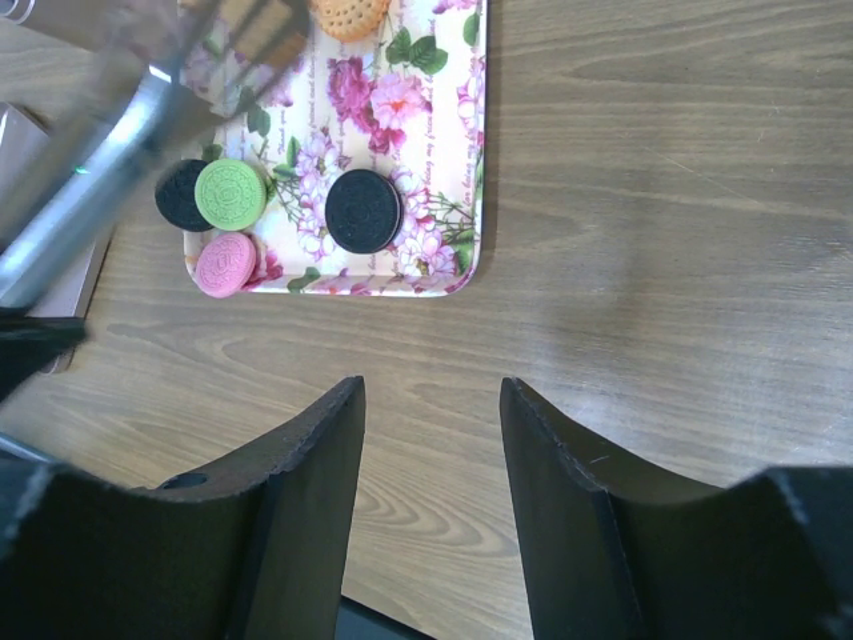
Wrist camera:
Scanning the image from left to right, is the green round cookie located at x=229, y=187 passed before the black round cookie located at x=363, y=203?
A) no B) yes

B

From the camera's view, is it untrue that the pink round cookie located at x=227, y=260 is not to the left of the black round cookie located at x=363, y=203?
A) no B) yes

B

